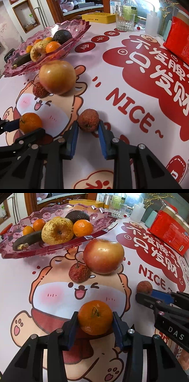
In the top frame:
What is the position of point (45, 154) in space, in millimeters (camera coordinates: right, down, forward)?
(-42, 52, 56)

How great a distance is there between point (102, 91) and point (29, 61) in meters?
0.245

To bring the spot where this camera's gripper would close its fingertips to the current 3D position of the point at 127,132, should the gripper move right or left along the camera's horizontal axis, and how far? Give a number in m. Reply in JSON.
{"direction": "right", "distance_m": 0.059}

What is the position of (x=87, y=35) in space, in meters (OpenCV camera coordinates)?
(-0.023, -0.220, 0.276)

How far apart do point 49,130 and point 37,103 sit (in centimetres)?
6.4

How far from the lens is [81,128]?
110 mm

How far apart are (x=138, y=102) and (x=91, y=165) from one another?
4.90 inches

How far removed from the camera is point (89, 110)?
0.370 feet

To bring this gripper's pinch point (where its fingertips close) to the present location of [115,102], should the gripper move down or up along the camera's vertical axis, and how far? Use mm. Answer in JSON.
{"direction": "up", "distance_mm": 32}

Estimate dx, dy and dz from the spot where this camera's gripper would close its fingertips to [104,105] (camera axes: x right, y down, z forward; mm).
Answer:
(25, -28, 16)

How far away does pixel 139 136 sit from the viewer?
4.46 inches

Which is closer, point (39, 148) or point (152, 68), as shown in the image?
point (39, 148)

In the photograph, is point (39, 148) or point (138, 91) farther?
point (138, 91)

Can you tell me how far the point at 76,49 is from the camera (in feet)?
0.752

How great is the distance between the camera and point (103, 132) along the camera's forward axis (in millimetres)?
91

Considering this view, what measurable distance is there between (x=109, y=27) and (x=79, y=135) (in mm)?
422

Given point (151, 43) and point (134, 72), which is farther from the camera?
point (151, 43)

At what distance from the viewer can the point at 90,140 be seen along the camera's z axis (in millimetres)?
118

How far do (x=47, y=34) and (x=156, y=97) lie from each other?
396 millimetres

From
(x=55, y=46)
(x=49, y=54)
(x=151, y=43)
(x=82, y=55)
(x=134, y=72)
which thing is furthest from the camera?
(x=151, y=43)

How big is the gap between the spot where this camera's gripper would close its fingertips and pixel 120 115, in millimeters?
52

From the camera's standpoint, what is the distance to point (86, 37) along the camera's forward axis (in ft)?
0.874

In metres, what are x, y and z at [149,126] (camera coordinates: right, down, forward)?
(0.090, 0.049, 0.118)

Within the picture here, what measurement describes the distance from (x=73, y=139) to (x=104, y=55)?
0.640 feet

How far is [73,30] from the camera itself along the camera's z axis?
228 mm

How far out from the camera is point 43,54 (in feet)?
0.566

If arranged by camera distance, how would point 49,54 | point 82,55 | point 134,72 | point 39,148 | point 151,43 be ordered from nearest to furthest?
point 39,148
point 49,54
point 134,72
point 82,55
point 151,43
